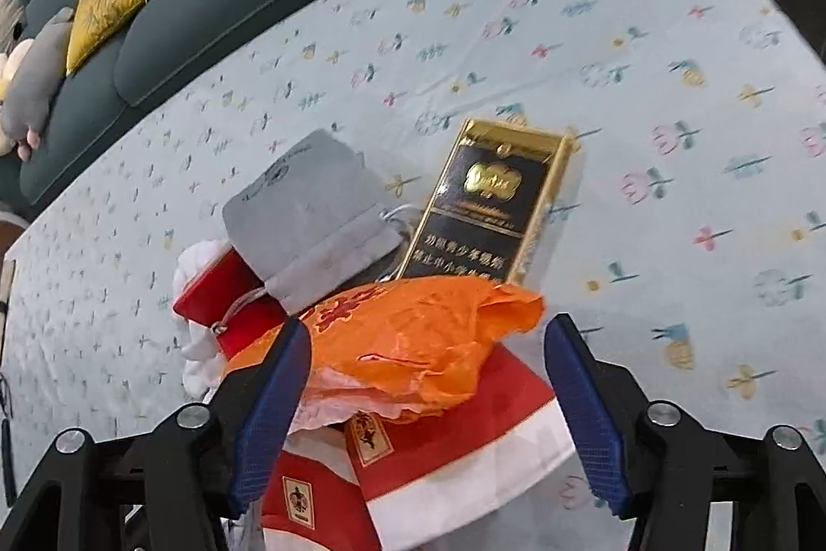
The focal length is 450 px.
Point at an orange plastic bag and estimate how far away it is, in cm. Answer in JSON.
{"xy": [417, 344], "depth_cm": 12.2}
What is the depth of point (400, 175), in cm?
25.0
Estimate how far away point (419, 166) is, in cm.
24.6
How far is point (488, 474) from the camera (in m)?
0.12
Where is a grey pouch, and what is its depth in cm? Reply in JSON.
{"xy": [315, 227], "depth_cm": 21.6}
